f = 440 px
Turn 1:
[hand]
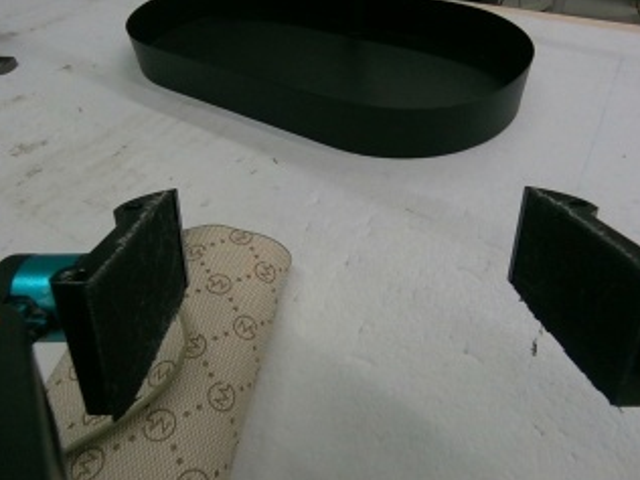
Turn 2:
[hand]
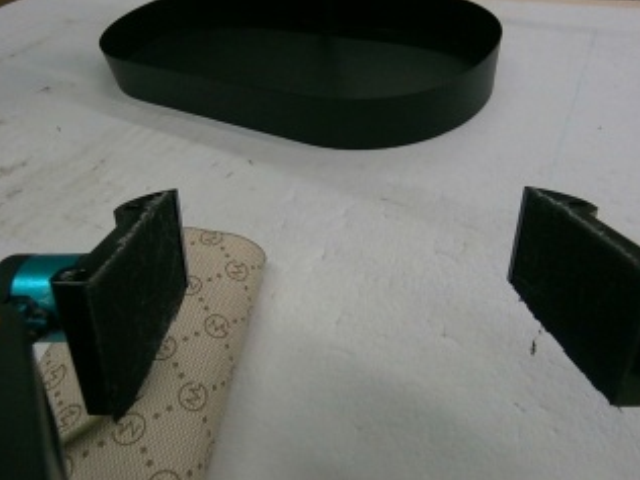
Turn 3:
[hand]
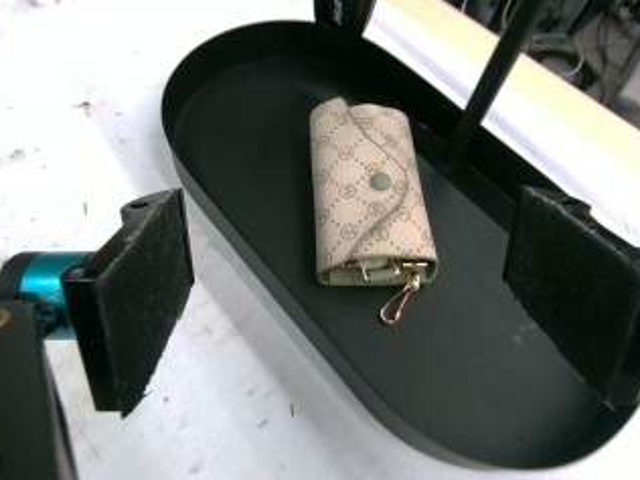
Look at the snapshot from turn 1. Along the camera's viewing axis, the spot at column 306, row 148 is 9.7 inches out.
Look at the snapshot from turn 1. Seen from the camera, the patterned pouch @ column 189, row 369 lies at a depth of 5.0 inches.
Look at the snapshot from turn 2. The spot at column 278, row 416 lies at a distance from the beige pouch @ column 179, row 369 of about 1.4 inches.
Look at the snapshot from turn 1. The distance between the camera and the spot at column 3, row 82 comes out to 13.1 inches.
